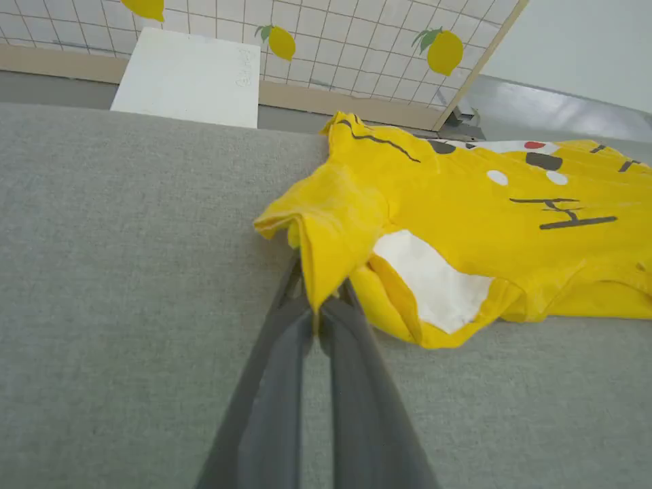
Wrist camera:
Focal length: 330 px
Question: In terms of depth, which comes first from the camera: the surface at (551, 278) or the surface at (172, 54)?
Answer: surface at (551, 278)

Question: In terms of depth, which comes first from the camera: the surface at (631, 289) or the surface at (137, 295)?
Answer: surface at (137, 295)

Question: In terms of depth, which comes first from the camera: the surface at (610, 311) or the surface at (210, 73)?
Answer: surface at (610, 311)

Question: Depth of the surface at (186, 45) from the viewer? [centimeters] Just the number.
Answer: 57.7

